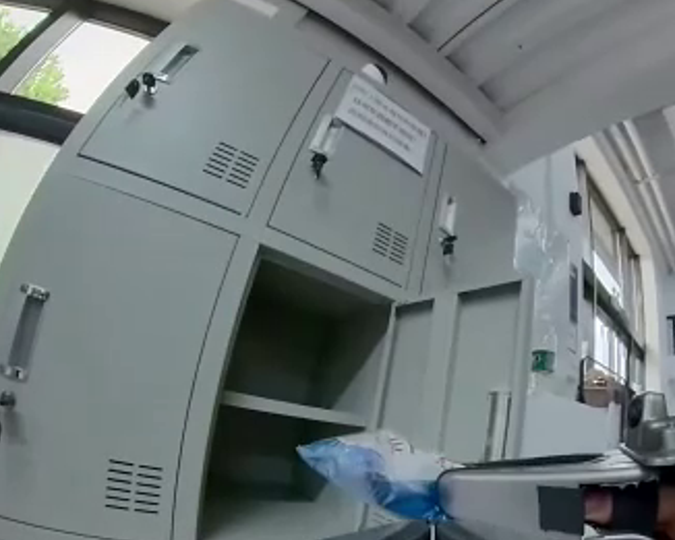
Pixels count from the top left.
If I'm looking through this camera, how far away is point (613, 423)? 54.8 inches
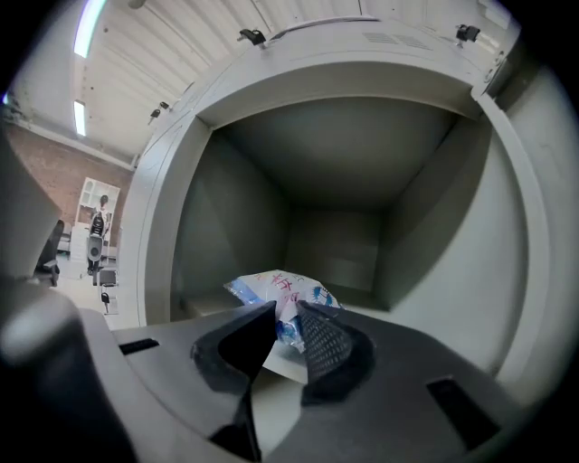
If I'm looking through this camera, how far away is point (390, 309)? 8.2 inches
